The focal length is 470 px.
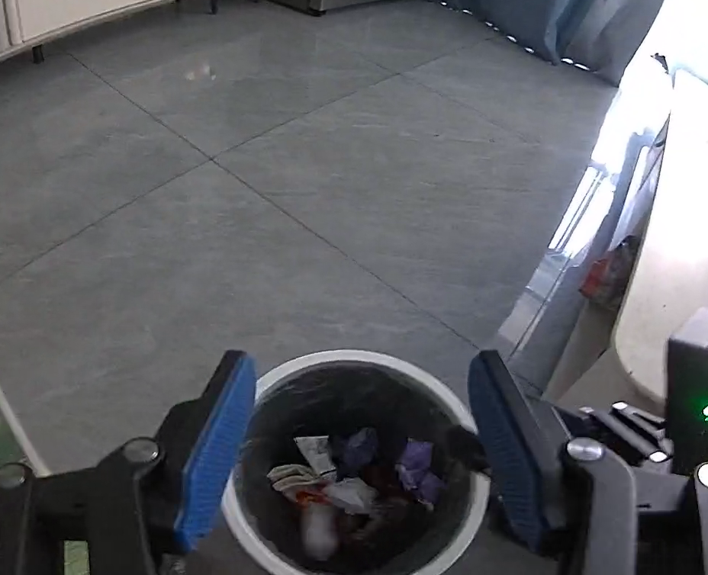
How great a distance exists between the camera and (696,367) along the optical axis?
137mm

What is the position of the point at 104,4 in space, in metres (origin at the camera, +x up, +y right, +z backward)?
(0.966, -0.892, -1.255)

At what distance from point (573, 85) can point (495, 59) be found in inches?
14.90

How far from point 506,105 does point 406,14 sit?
89.9 centimetres

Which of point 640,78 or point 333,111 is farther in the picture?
point 640,78

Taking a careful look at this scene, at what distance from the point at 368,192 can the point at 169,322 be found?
1.766 feet

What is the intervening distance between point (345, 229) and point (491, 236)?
1.105 ft

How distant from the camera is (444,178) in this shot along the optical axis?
3.761 feet

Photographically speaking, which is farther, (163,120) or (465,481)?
(163,120)

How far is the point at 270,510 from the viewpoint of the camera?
48.0 centimetres

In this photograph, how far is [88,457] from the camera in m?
0.585

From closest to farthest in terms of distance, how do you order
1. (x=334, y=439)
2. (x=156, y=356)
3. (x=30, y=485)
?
1. (x=30, y=485)
2. (x=334, y=439)
3. (x=156, y=356)

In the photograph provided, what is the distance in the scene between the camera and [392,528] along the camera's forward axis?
0.497 meters

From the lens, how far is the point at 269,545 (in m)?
0.374

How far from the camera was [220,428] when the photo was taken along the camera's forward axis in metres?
0.095

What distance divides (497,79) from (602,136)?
0.462m

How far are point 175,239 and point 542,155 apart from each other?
106.9 cm

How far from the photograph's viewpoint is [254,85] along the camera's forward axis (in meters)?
1.308

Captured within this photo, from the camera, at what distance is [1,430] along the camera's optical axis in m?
0.175

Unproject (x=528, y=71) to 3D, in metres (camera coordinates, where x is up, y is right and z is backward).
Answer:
(0.919, 0.756, -1.769)

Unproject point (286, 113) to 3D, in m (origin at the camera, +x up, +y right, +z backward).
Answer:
(0.480, -0.190, -1.229)

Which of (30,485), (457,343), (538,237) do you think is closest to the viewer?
(30,485)

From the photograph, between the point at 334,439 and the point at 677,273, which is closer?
the point at 677,273
